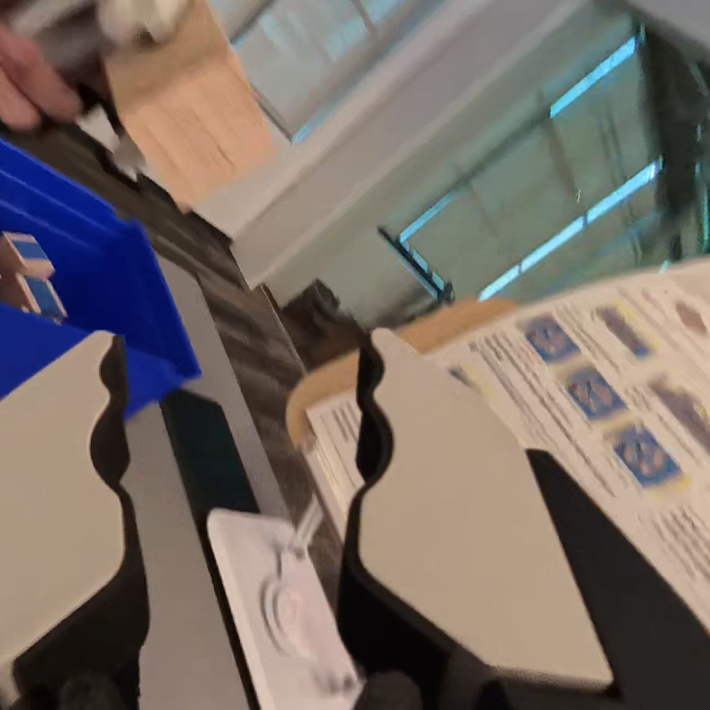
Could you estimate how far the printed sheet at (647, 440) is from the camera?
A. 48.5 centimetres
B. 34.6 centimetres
A.
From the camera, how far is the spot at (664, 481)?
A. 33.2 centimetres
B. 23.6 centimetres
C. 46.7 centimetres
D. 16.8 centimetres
C.
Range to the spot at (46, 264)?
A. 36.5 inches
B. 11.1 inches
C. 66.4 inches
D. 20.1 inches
D.
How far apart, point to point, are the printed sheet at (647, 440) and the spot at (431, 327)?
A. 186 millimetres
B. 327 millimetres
A.
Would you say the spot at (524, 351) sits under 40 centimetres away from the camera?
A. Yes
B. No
B.
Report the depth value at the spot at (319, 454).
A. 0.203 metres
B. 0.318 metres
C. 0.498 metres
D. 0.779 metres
C.
